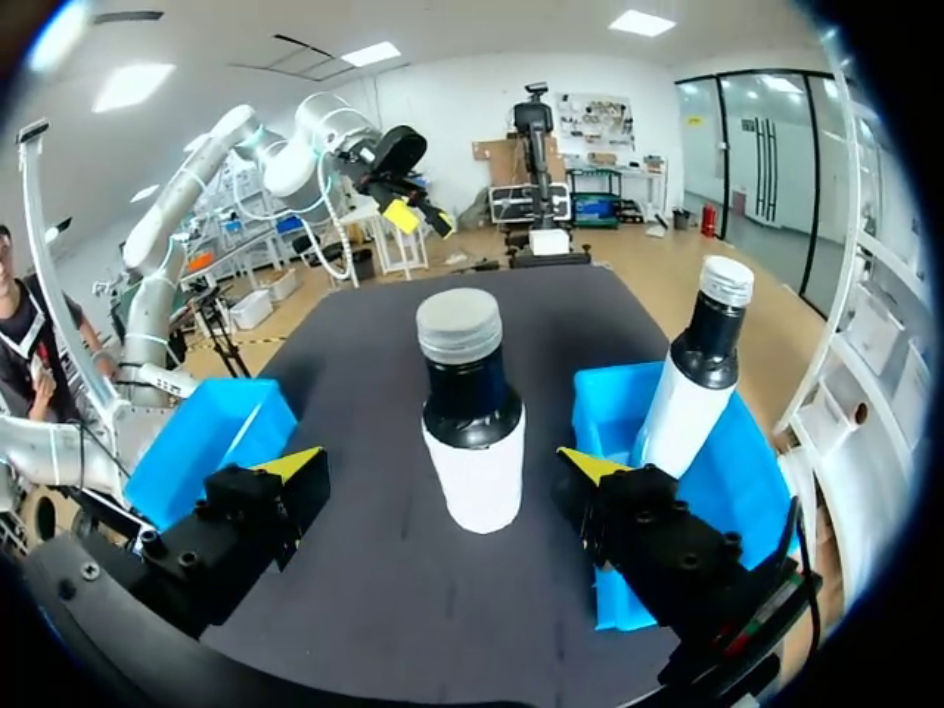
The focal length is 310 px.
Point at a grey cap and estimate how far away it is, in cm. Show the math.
Location: (457, 320)
Opposite edges: (417, 333), (500, 319)
Apparent span = √((500 - 417)² + (333 - 319)²) = 84 px
True span ≈ 3.9 cm
Distance from the camera = focal length · true span / apparent span = 310 · 3.9 / 84 = 14.4 cm
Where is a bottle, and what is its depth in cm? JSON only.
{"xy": [474, 413], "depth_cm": 16.0}
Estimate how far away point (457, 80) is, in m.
3.04
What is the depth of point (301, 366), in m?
0.48
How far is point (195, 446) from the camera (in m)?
0.31
